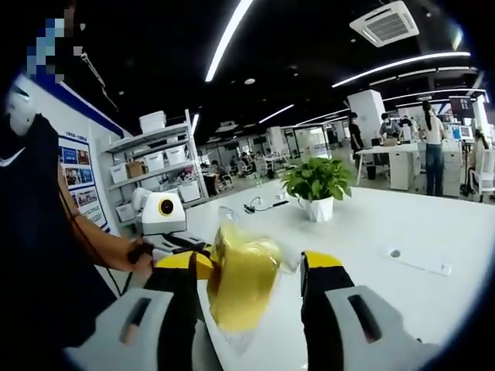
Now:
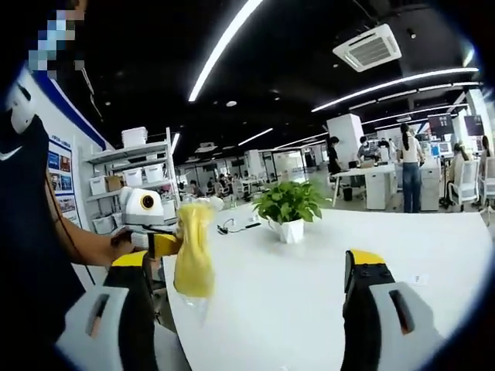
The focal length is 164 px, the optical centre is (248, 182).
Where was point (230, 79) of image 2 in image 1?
[247, 57]
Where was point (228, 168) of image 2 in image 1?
[250, 146]
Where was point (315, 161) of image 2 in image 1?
[337, 138]
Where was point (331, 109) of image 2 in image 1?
[351, 84]
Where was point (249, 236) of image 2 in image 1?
[277, 214]
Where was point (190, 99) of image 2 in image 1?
[207, 79]
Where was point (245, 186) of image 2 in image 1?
[268, 163]
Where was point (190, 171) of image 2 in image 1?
[212, 151]
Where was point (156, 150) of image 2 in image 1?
[176, 132]
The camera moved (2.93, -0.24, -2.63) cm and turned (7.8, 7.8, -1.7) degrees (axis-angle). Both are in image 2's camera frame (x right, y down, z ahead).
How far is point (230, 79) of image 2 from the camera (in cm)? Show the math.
Match in image 1: (247, 57)
Lens distortion: too large to triangulate
Depth by eye: about 246.4 cm
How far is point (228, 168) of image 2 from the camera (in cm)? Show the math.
Match in image 1: (250, 146)
Lens distortion: small
Without the rotation = (250, 146) rotated by (-7.8, -7.8, 1.7) degrees = (228, 168)
Shift in x = 228 - 228 = 0 px, too small to triangulate
Depth by eye: about 617.2 cm
